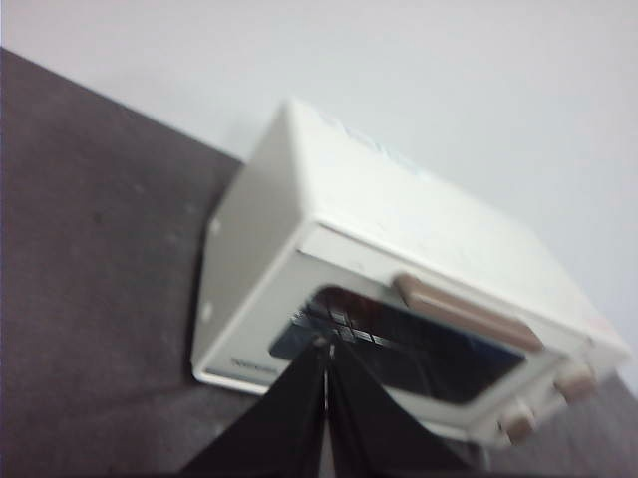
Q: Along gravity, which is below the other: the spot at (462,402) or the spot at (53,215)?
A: spot at (53,215)
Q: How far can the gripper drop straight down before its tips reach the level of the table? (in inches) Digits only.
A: 9.4
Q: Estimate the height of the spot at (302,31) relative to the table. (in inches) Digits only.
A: 8.7
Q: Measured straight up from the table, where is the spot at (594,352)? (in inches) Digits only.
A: 7.5
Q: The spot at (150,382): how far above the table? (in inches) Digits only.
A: 0.0
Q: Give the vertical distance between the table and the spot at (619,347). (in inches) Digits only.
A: 8.1
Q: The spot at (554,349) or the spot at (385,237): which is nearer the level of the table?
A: spot at (554,349)
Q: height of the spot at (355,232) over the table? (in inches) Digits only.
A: 8.0
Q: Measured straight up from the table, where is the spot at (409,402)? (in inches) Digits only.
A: 2.3
